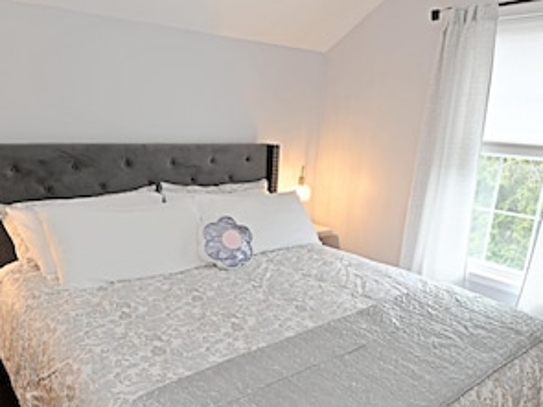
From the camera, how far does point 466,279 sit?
9.83 feet

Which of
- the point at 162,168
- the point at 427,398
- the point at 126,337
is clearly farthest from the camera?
the point at 162,168

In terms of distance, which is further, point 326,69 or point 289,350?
point 326,69

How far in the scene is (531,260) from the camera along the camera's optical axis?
2595 mm

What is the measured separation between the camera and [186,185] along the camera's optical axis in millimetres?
3049

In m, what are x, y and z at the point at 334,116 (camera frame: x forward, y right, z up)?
(3.75, 0.46, 0.62)

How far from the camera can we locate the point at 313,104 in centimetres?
377

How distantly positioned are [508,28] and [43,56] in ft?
7.99

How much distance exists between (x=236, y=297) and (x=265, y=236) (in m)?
0.71

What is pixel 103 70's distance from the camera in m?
2.72

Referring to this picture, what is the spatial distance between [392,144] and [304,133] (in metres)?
0.72

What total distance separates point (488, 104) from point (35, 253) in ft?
8.29

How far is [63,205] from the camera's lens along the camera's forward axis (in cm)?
233

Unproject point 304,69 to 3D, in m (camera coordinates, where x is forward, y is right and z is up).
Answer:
(3.66, 0.24, 0.94)

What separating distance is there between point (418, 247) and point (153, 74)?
192 centimetres

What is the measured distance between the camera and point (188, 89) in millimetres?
3066

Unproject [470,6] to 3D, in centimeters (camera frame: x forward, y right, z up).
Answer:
(287, 110, 106)

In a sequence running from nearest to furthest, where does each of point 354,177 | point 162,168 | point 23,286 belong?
point 23,286, point 162,168, point 354,177

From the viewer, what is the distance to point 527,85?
2.73 m

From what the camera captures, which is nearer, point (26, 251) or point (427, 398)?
point (427, 398)

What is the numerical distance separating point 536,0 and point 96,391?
2697 mm

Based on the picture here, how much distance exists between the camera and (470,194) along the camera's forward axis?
114 inches

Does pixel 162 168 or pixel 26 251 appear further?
pixel 162 168
